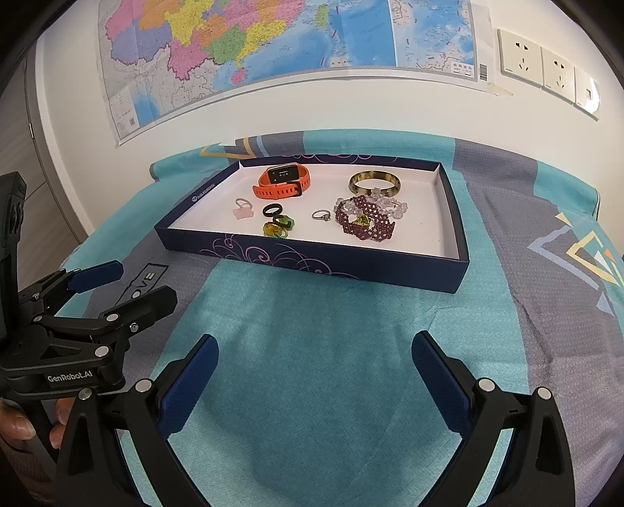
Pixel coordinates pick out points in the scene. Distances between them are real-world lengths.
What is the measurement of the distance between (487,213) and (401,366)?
0.682 feet

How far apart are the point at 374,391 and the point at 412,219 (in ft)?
0.541

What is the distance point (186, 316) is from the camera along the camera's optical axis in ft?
0.550

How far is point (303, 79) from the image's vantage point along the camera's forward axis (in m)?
0.305

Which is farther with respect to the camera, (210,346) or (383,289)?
(383,289)

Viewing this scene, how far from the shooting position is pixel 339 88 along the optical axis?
0.303 metres

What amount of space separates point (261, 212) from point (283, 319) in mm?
147

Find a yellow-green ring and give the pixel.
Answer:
(278, 228)

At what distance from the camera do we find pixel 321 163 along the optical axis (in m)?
0.302

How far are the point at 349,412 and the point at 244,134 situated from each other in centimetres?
47.5

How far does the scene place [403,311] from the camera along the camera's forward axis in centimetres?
14.7

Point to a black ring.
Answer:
(272, 210)

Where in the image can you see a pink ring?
(244, 204)

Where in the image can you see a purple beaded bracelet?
(365,222)

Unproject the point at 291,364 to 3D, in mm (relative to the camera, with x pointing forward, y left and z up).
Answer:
(133, 13, -56)

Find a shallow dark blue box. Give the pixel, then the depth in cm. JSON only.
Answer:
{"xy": [312, 259], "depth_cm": 17.1}

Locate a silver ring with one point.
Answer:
(321, 215)

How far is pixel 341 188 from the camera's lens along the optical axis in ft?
0.894

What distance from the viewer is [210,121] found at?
1.298ft

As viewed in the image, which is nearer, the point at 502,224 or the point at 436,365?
the point at 436,365

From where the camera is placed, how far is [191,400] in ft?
0.243

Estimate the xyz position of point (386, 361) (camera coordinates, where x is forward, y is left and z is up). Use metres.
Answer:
(0.125, -0.041, -0.053)

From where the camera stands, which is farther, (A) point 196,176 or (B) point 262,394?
(A) point 196,176
